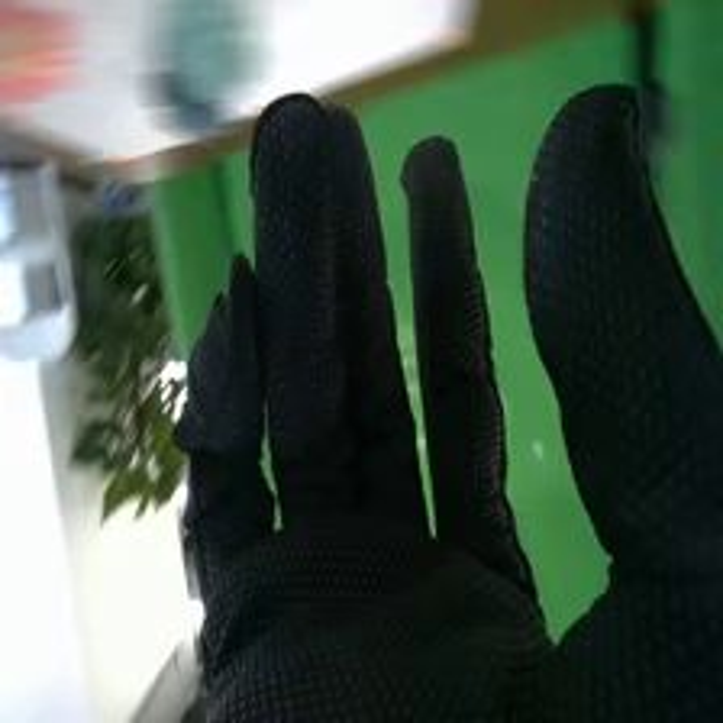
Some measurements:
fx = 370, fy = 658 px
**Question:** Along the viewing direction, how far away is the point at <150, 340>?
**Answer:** It's 249 cm away.

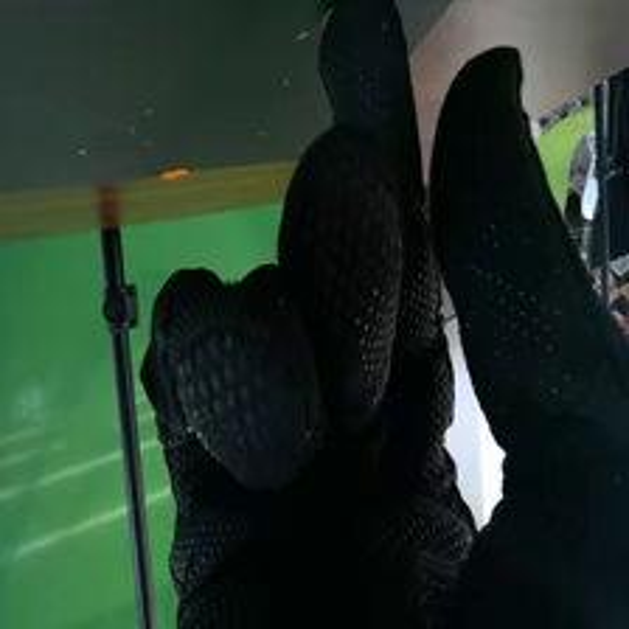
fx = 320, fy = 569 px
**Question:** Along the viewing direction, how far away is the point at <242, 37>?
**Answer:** It's 16 cm away.

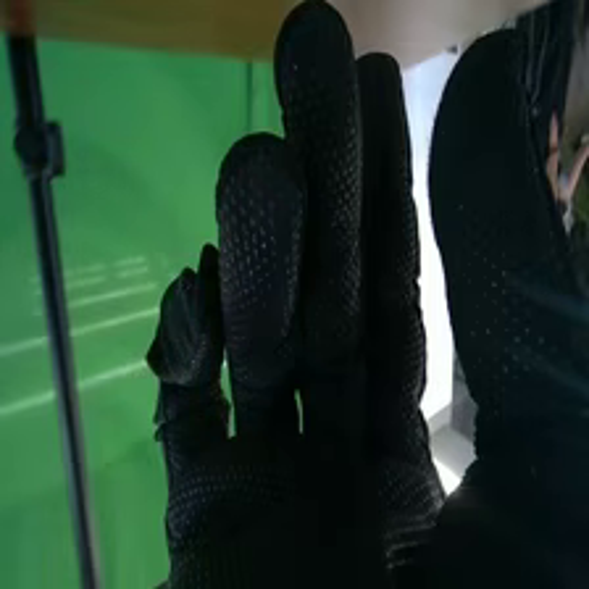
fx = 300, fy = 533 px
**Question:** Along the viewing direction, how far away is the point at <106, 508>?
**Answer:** It's 106 cm away.

